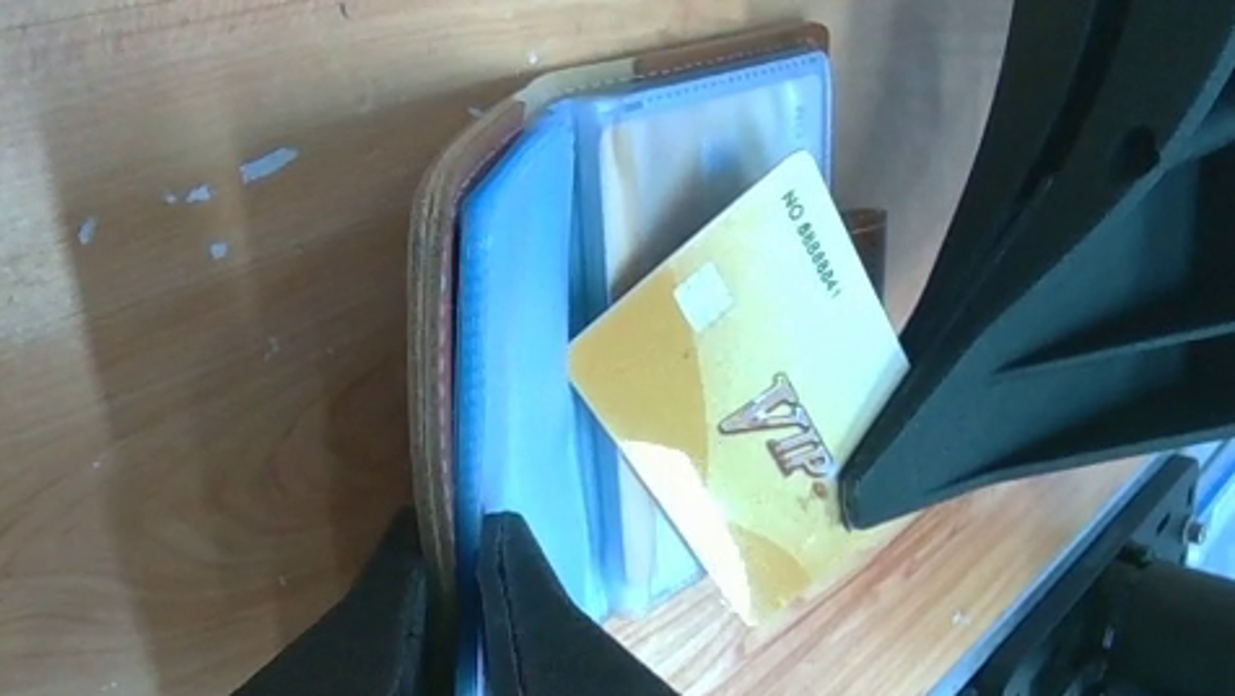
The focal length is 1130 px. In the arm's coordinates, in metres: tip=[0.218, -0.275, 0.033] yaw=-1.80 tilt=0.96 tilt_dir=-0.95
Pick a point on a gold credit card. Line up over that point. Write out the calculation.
Gold credit card: at (738, 364)
Spot straight below the gripper: (344, 484)
Gap right in the picture ≈ 0.069 m
Gap up in the picture ≈ 0.014 m
Picture right, in the arm's axes = (cos(yaw), sin(yaw)) = (cos(-1.80), sin(-1.80)) = (-0.227, -0.974)
Picture up, in the arm's axes = (-sin(yaw), cos(yaw)) = (0.974, -0.227)
Move = gap right × picture right + gap up × picture up = 0.069 × (-0.227, -0.974) + 0.014 × (0.974, -0.227) = (-0.002, -0.070) m
Target = tip + move = (0.218, -0.275) + (-0.002, -0.070) = (0.216, -0.345) m
Length of the move = √((-0.002)² + (-0.070)²) = 0.070 m
Lined up already (within 0.02 m)? 0.070 ≥ 0.02, so no
